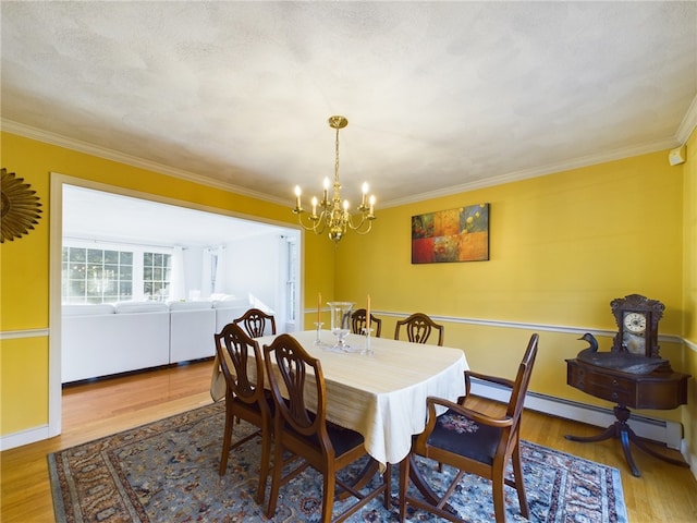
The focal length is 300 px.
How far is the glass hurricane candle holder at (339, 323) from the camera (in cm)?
235.2
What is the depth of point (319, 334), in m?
2.524
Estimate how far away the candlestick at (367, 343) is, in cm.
219.1
